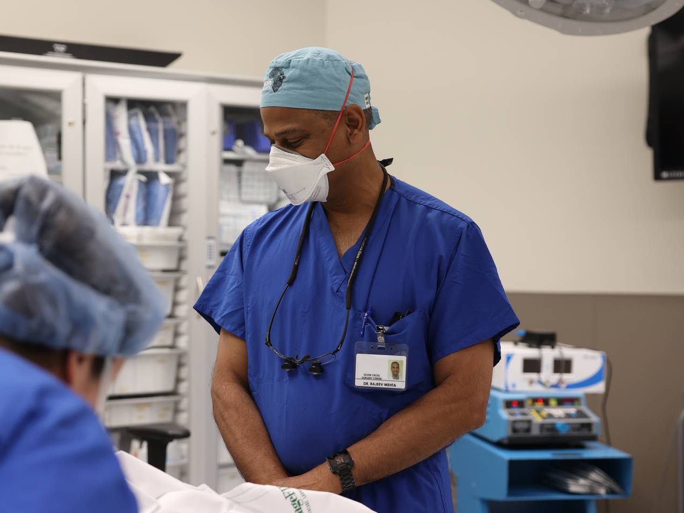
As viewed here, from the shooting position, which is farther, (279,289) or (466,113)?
(466,113)

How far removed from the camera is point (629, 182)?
3.54m

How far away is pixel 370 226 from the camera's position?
1524 mm

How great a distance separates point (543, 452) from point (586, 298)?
3.49 feet

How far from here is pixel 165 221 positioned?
366 cm

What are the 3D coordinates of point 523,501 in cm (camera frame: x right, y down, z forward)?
(73, 99, 300)

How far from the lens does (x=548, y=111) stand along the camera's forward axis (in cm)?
366

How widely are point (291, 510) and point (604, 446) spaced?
207 cm

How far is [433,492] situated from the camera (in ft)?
4.70

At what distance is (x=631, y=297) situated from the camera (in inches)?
138

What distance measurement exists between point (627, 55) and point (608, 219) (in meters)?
0.78

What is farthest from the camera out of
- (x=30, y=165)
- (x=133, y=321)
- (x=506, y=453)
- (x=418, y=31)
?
(x=418, y=31)

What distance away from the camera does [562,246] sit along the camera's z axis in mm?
3643

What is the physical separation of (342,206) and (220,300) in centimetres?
34

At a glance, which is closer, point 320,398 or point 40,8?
point 320,398

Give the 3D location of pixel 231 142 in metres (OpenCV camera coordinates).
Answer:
(-0.56, -0.58, 3.80)

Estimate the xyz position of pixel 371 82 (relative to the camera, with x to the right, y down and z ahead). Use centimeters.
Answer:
(16, -97, 414)

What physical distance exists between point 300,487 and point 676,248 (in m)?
2.71

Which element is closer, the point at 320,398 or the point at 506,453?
the point at 320,398

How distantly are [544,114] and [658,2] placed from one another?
2255mm

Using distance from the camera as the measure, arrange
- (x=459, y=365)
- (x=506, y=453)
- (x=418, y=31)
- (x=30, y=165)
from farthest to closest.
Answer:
(x=418, y=31)
(x=30, y=165)
(x=506, y=453)
(x=459, y=365)

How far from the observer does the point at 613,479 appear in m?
2.82

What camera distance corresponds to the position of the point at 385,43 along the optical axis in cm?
402
